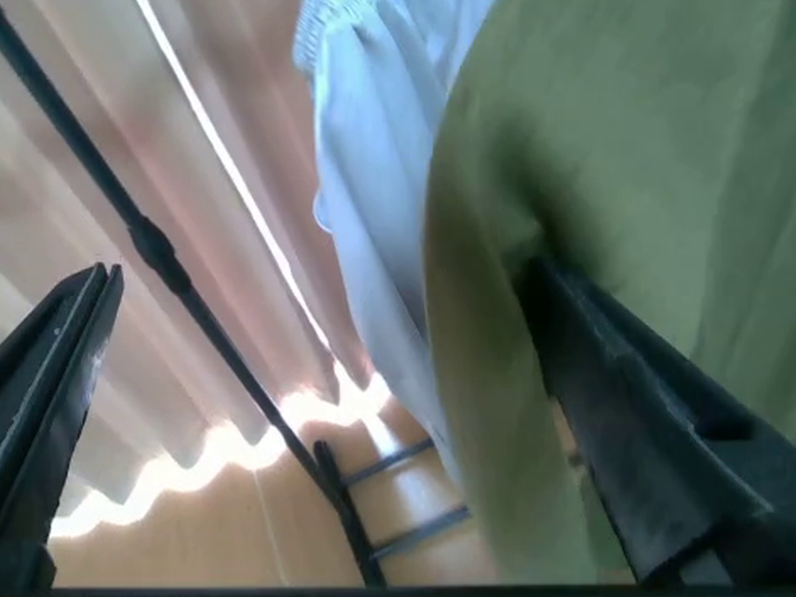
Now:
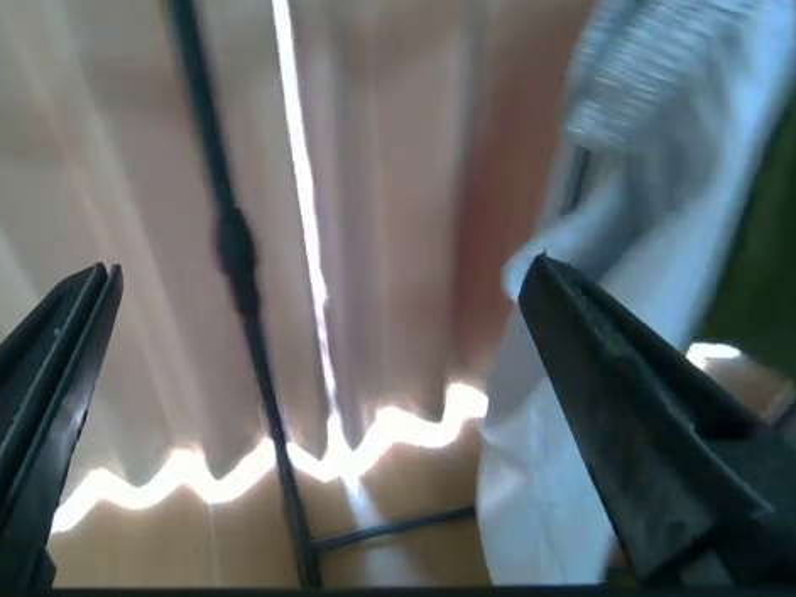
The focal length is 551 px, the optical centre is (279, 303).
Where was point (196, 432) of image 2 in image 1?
[223, 408]
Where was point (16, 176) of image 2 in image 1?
[7, 233]
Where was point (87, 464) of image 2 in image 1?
[140, 458]
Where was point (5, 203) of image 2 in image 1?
[5, 256]
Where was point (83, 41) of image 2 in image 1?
[24, 114]
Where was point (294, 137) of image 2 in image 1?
[216, 141]
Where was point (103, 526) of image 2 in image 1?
[169, 511]
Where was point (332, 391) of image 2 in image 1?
[327, 345]
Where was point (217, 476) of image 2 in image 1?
[252, 442]
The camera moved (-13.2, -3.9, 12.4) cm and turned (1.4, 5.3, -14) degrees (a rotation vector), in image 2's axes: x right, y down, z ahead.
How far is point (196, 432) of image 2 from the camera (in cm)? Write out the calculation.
Same point in image 1: (223, 408)
Lens distortion: small
With the camera's turn undone = (223, 408) rotated by (-1.4, -5.3, 14) degrees = (145, 400)
Shift in x = 145 - 196 = -51 px
Pixels from centre = 145 - 279 = -134 px
Depth = (focal length * move right - pixels from centre * move ahead) / shift = (551 * (-13.2) - (-134) * 12.4) / (-51) = (-7273.2 - (-1661.6)) / (-51) = -5611.6 / (-51) = 110.0 cm
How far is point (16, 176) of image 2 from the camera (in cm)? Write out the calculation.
Same point in image 1: (7, 233)
Lens distortion: small
With the camera's turn undone = (7, 233) rotated by (-1.4, -5.3, 14) degrees = (-33, 170)
Shift in x = -33 - 16 = -49 px
Pixels from centre = -33 - 279 = -312 px
Depth = (focal length * move right - pixels from centre * move ahead) / shift = (551 * (-13.2) - (-312) * 12.4) / (-49) = (-7273.2 - (-3868.8)) / (-49) = -3404.4 / (-49) = 69.5 cm
